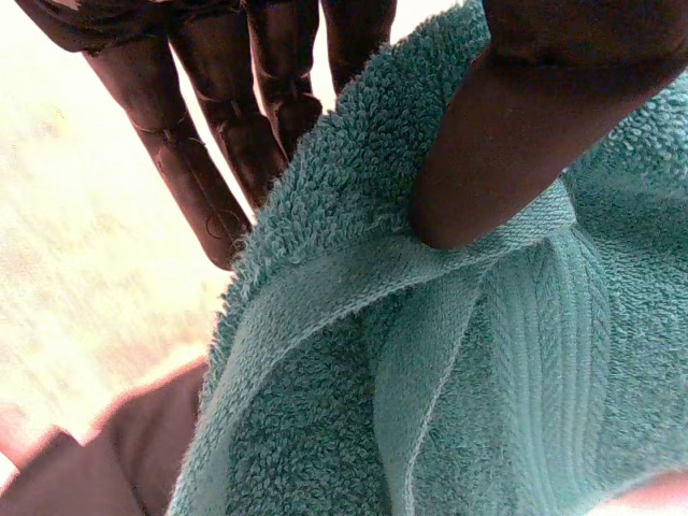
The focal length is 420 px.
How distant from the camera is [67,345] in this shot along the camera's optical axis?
24.38 inches

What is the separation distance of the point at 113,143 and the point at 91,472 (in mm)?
475

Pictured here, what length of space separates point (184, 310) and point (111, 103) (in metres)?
0.32

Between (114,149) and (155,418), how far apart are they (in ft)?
1.42

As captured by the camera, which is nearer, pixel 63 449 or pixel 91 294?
pixel 63 449

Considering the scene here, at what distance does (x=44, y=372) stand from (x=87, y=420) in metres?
0.10

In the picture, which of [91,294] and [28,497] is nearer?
[28,497]

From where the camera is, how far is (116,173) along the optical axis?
60.6cm

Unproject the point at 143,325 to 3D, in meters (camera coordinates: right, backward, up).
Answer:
(-0.315, -0.656, -0.099)

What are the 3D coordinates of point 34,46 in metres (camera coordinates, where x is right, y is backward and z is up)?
(-0.404, -0.545, 0.280)

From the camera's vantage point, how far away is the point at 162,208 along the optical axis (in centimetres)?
63.8

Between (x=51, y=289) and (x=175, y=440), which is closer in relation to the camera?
(x=175, y=440)

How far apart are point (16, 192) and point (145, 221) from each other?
0.530ft

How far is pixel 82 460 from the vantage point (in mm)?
282

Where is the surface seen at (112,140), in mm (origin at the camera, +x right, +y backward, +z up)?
(-332, -597, 173)

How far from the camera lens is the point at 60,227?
0.59 metres

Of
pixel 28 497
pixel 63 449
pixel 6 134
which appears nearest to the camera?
pixel 28 497

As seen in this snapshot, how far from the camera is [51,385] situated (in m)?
0.62

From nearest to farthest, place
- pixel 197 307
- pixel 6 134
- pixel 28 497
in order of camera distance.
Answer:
pixel 28 497 < pixel 6 134 < pixel 197 307

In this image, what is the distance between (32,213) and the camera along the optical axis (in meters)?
0.57

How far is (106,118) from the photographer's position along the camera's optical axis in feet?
1.93

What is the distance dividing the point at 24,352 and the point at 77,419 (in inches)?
5.15

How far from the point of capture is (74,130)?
1.893 ft
